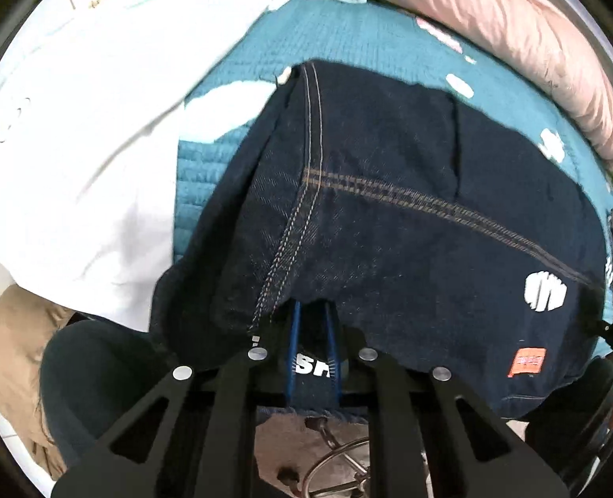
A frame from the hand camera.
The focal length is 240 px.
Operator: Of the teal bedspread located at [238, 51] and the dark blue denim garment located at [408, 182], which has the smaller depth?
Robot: The dark blue denim garment.
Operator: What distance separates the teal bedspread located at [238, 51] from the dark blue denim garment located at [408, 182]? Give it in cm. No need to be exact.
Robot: Approximately 21 cm.
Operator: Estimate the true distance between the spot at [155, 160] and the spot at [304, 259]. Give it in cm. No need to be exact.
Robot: Approximately 12 cm.
